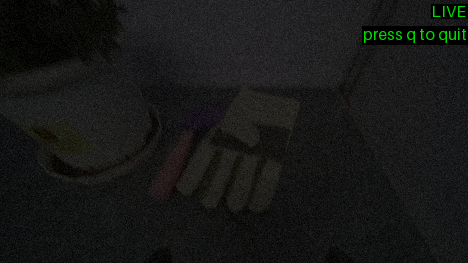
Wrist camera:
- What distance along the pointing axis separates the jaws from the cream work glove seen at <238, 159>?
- Approximately 18.4 cm
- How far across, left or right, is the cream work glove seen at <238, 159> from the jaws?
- Left 1.3 cm
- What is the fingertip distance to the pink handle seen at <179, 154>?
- Approximately 20.9 cm
